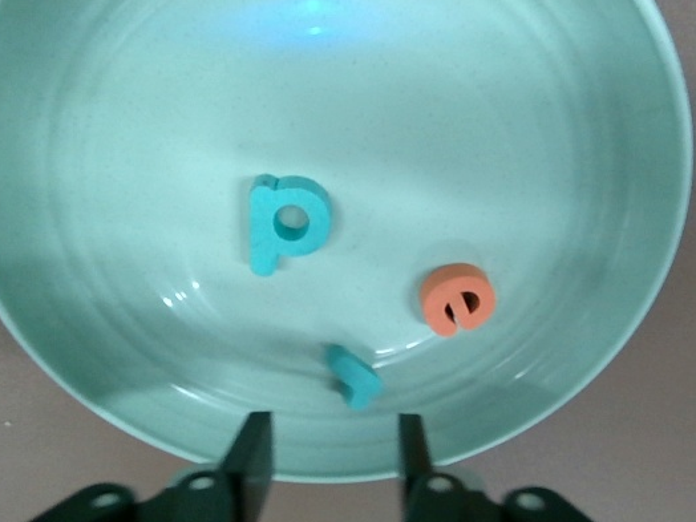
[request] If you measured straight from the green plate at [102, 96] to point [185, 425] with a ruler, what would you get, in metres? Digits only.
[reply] 0.118
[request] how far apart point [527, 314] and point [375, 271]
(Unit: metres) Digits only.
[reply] 0.057
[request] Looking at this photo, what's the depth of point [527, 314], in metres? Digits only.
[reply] 0.179
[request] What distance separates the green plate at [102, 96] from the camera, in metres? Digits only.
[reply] 0.138
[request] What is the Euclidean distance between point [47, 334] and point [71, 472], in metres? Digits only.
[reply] 0.105
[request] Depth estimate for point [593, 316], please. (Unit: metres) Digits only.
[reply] 0.169
